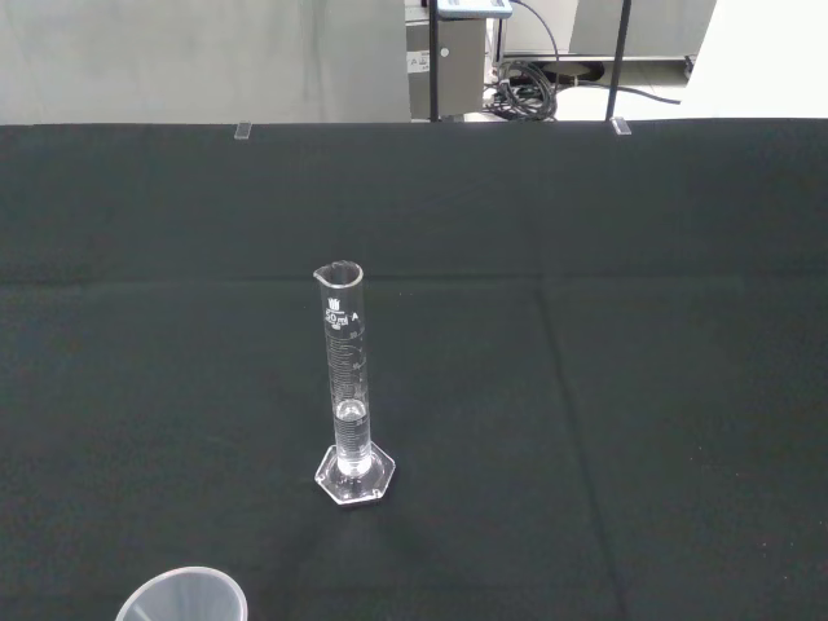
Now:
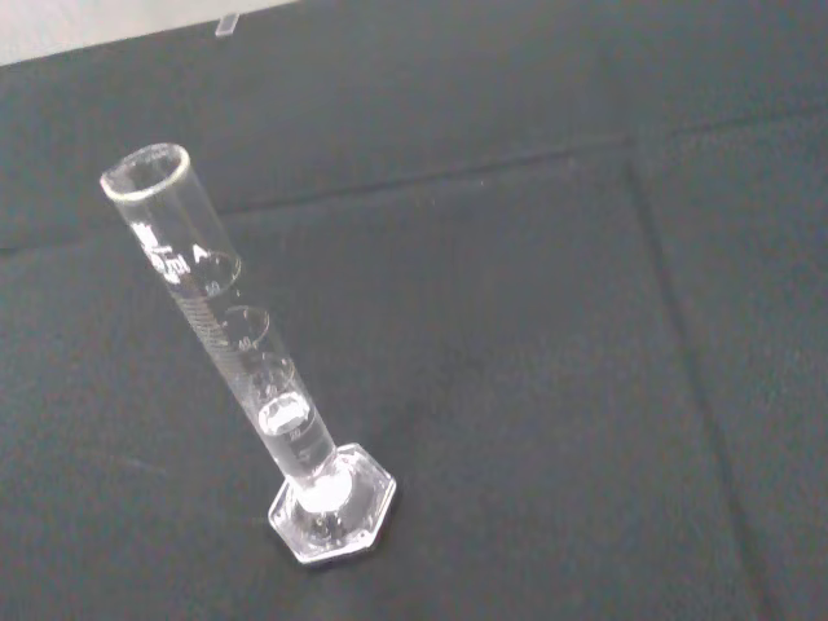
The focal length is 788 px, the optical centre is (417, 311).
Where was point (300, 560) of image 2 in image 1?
[337, 502]
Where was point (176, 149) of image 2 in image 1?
[356, 264]
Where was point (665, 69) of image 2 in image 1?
[563, 230]
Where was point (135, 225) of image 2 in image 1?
[331, 300]
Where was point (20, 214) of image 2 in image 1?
[90, 253]
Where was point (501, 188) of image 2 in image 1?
[456, 291]
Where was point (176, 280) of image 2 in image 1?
[338, 328]
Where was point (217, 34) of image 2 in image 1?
[236, 137]
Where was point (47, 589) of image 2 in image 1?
[163, 509]
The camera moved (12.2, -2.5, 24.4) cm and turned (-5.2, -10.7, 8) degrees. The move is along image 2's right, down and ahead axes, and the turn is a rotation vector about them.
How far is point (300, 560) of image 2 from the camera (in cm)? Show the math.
Same point in image 1: (337, 502)
Lens distortion: small
Corrected for the turn = (337, 502) rotated by (5.2, 10.7, -8) degrees = (506, 427)
Shift in x = 506 - 300 = 206 px
Pixels from centre = 506 - 417 = 89 px
Depth = (focal length · move right - pixels from centre · move ahead) / shift = (788 · 12.2 - 89 · 24.4) / 206 = (9613.6 - 2171.6) / 206 = 7442 / 206 = 36.1 cm
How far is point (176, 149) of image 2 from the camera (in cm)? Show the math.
Same point in image 1: (356, 264)
Lens distortion: small
Corrected for the turn = (356, 264) rotated by (5.2, 10.7, -8) degrees = (492, 190)
Shift in x = 492 - 176 = 316 px
Pixels from centre = 492 - 417 = 75 px
Depth = (focal length · move right - pixels from centre · move ahead) / shift = (788 · 12.2 - 75 · 24.4) / 316 = (9613.6 - 1830) / 316 = 7783.6 / 316 = 24.6 cm
